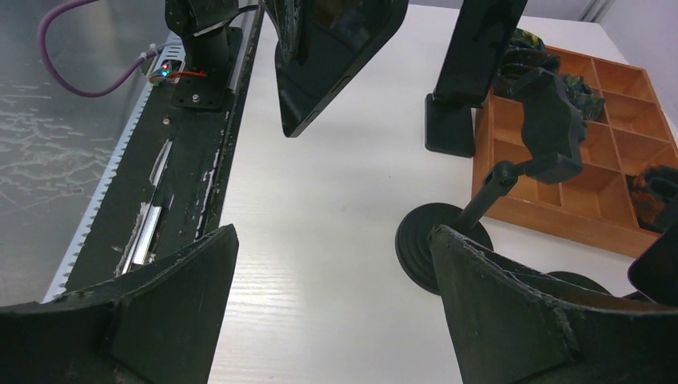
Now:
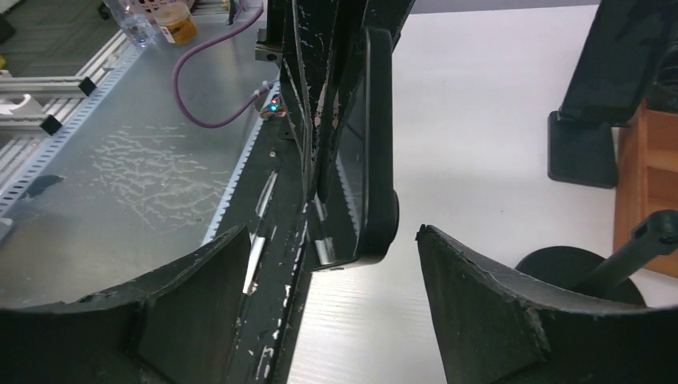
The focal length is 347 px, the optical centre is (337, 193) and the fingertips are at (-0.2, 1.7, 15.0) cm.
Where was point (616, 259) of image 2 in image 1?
[473, 203]
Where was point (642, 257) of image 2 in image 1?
[489, 199]
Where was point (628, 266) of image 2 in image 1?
[481, 208]
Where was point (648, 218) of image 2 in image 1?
[493, 167]
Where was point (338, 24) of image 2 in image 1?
out of view
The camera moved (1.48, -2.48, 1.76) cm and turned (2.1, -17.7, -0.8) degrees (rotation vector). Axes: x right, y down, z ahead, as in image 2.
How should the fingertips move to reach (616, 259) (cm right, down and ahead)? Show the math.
In image 1: (473, 203)
Lens distortion: small
With the camera's turn undone = (473, 203) rotated by (-2.1, 17.7, 0.8) degrees = (619, 222)
Parallax in y = 222 - 259 = -37 px
Pixels from centre = 222 - 193 = 29 px
Depth = (focal length * move down - pixels from centre * move ahead) / parallax = (347 * (-2.48) - 29 * 1.76) / (-37) = (-860.56 - 51.04) / (-37) = -911.6 / (-37) = 24.6 cm
Right of the camera ≈ 20.0 cm
Down from the camera ≈ 4.8 cm
Offset = (right, down, depth) - fingertips = (20.0, 4.8, 24.6) - (-0.2, 1.7, 15.0) = (20.2, 3.1, 9.6) cm
Between the fingers? no
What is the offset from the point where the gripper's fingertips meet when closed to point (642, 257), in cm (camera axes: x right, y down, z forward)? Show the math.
In image 1: (489, 199)
Lens distortion: small
With the camera's turn undone = (489, 199) rotated by (-2.1, 17.7, 0.8) degrees = (643, 218)
Parallax in y = 218 - 257 = -39 px
Pixels from centre = 218 - 193 = 25 px
Depth = (focal length * move down - pixels from centre * move ahead) / parallax = (347 * (-2.48) - 25 * 1.76) / (-39) = (-860.56 - 44) / (-39) = -904.56 / (-39) = 23.2 cm
Right of the camera ≈ 20.7 cm
Down from the camera ≈ 4.3 cm
Offset = (right, down, depth) - fingertips = (20.7, 4.3, 23.2) - (-0.2, 1.7, 15.0) = (20.9, 2.6, 8.2) cm
Between the fingers? no
